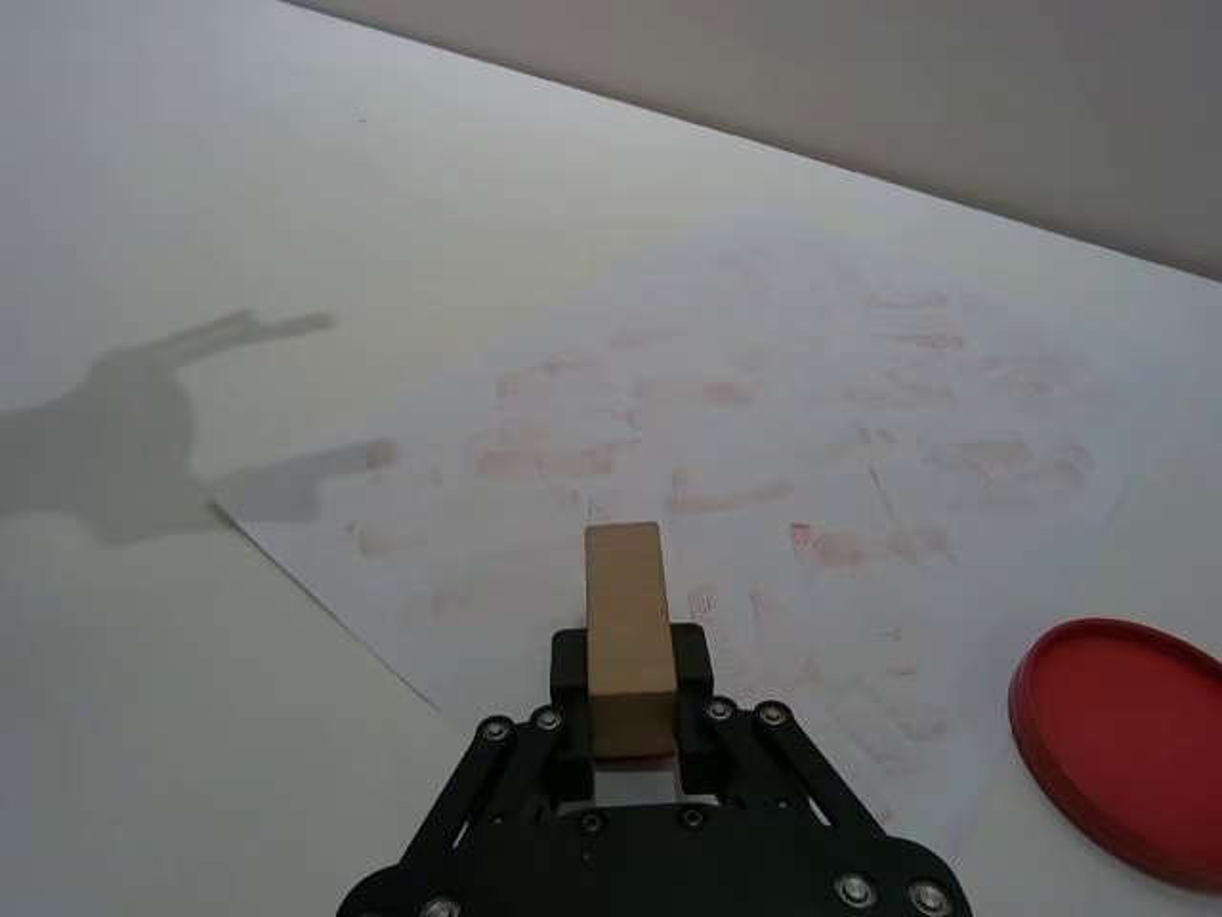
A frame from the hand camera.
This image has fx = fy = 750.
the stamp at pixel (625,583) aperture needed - 1.8 centimeters
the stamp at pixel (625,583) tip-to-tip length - 5.3 centimeters
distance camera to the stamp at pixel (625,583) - 17.2 centimeters
